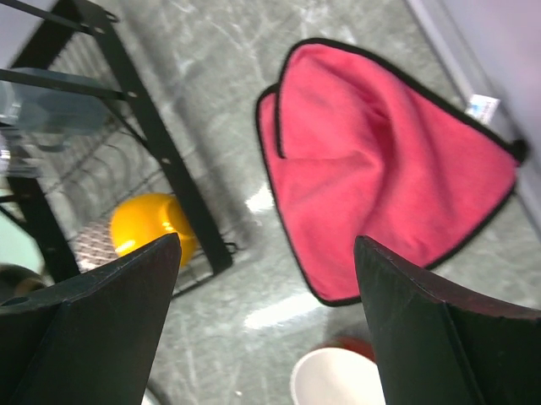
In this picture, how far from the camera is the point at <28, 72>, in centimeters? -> 38.7
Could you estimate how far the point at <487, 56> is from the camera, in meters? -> 0.305
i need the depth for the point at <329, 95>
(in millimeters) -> 338
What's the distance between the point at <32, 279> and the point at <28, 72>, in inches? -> 9.5
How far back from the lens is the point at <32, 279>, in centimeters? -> 37.3
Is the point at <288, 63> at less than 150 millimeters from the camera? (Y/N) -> N
